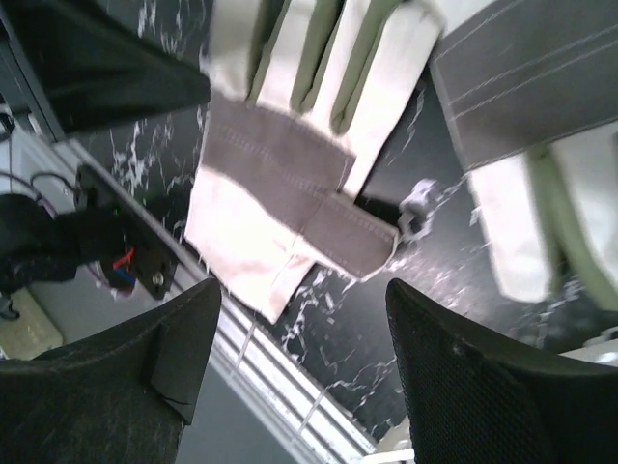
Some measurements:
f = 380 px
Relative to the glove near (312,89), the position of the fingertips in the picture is lower.
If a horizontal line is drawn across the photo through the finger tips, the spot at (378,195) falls above it.
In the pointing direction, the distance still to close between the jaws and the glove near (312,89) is 159mm.
